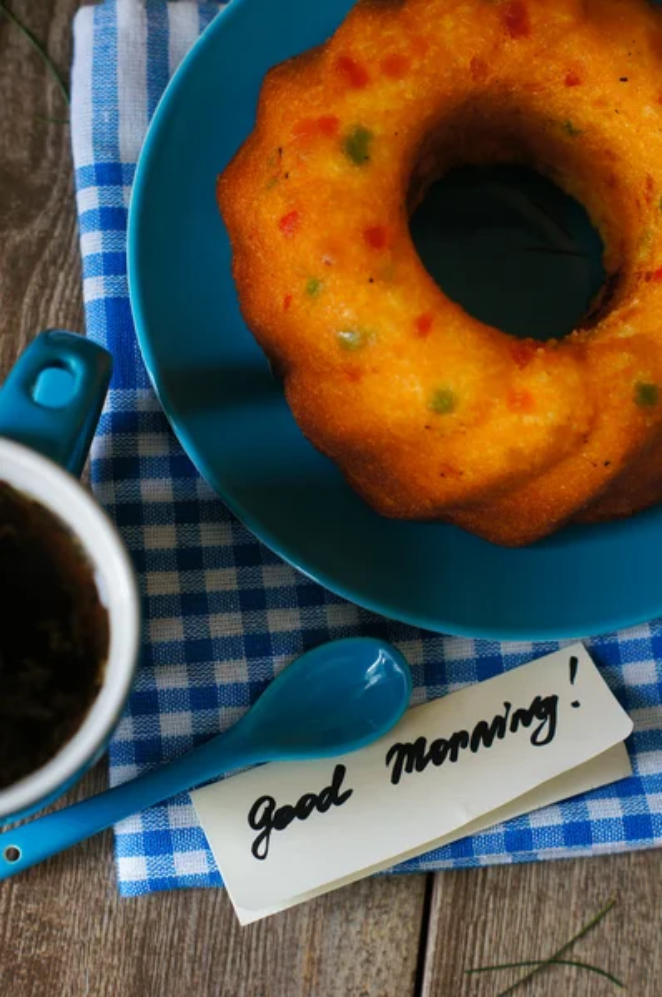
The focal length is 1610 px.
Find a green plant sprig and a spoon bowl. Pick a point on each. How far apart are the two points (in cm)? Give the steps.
Green plant sprig: pixel (554, 959), depth ~ 43.9 cm
Spoon bowl: pixel (331, 700), depth ~ 41.5 cm
Gap across the image ~ 9.5 cm
Depth gap = 43.9 - 41.5 = 2.4 cm
Total distance = sqrt(gap across the image**2 + depth gap**2) = sqrt(9.5**2 + 2.4**2) = 9.8 cm
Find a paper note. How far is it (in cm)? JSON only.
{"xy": [414, 785], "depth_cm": 41.9}
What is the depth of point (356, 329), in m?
0.38
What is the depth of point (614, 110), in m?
0.39
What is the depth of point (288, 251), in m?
0.38
